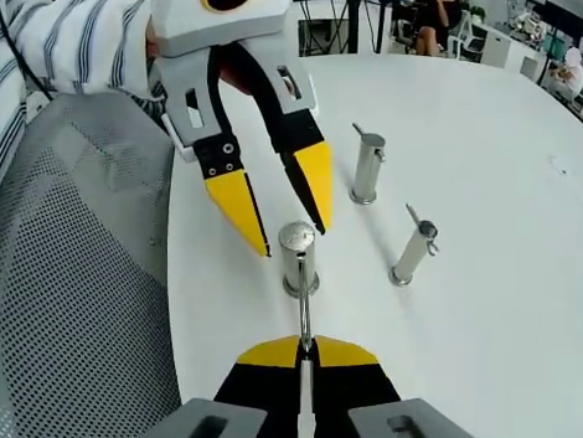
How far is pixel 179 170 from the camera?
281 mm

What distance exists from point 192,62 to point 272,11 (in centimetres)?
5.3

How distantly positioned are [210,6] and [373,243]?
7.85 inches

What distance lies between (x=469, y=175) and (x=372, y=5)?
6.449 ft

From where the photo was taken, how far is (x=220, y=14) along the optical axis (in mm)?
100

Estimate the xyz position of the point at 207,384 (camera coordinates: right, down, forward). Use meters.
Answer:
(-0.057, 0.111, 0.145)

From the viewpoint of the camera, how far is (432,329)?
0.158 meters

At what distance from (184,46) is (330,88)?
324 mm

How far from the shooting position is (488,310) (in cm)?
15.8

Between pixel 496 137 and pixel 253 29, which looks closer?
pixel 253 29

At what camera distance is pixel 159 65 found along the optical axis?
0.391ft

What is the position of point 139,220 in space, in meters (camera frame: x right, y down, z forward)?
(-0.155, 0.001, 0.237)

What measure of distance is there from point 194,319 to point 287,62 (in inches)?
7.30

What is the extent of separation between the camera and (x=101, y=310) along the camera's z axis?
0.162 metres

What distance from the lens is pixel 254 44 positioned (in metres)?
0.132

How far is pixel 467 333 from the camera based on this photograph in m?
0.151

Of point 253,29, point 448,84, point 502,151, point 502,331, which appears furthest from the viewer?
point 448,84

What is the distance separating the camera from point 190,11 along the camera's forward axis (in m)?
0.091

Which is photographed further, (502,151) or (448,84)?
(448,84)

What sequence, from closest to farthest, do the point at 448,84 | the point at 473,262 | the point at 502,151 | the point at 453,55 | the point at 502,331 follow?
the point at 502,331
the point at 473,262
the point at 502,151
the point at 448,84
the point at 453,55

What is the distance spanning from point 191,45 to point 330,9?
196.7 centimetres

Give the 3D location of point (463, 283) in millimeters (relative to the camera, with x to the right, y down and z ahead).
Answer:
(140, 52, 176)

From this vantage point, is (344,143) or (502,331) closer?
(502,331)
